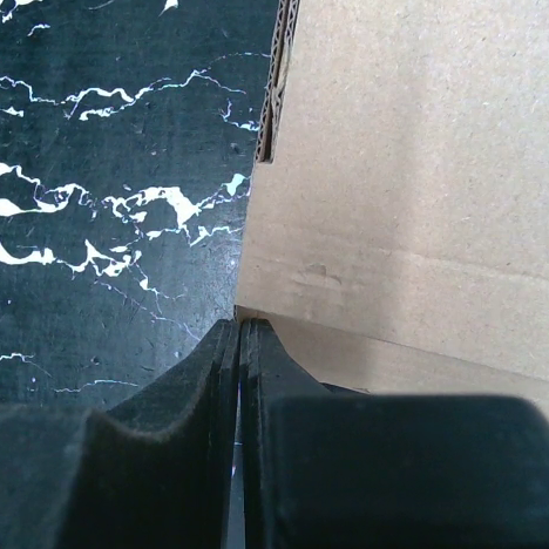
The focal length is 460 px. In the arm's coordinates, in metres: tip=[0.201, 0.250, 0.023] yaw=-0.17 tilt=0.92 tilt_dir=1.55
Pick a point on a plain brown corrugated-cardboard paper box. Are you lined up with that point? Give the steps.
Plain brown corrugated-cardboard paper box: pixel (444, 234)
Going straight down, the gripper lands at: (240, 328)
Offset right in the image ≈ 0.056 m
Offset up in the image ≈ 0.026 m
Image right, in the arm's axes = (cos(yaw), sin(yaw)) = (cos(-0.17), sin(-0.17)) = (0.986, -0.169)
Image up, in the arm's axes = (-sin(yaw), cos(yaw)) = (0.169, 0.986)
Move = offset right · image right + offset up · image up = 0.056 · (0.986, -0.169) + 0.026 · (0.169, 0.986) = (0.060, 0.016) m
Goal = tip + move = (0.201, 0.250) + (0.060, 0.016) = (0.261, 0.266) m
Length of the move = √(0.060² + 0.016²) = 0.062 m
Lined up (within 0.02 m)? 0.062 ≥ 0.02, so no
